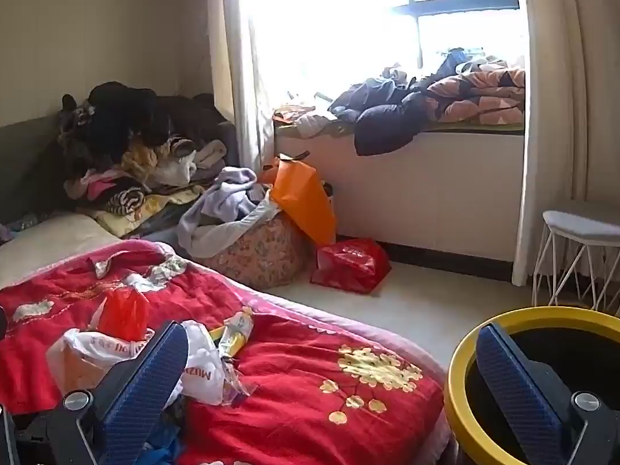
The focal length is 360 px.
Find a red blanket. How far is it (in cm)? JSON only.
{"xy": [337, 415], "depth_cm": 29.3}
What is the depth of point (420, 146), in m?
1.496
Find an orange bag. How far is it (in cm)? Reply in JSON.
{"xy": [299, 191], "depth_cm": 159.7}
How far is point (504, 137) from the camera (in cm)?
126.1
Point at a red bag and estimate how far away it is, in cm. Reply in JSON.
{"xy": [353, 263], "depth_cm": 155.9}
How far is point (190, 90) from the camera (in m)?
2.439
